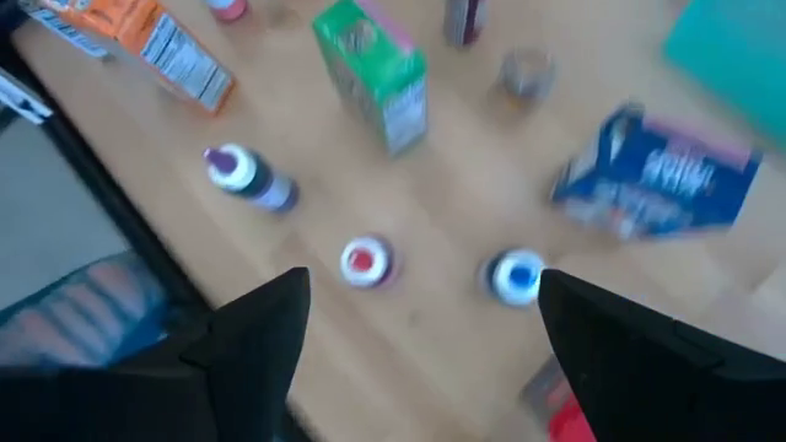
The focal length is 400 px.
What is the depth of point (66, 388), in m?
0.04
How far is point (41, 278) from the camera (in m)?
0.38
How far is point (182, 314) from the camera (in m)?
0.35
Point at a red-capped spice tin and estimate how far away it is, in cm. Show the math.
Location: (370, 259)
Edges: (370, 235), (370, 287)
Apparent span = 287 - 235 = 52 px
Physical span: about 3.3 cm
Distance from the camera = focal length * physical span / apparent span = 400 * 3.3 / 52 = 25.4 cm
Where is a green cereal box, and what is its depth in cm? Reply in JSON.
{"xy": [375, 62], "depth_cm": 23.6}
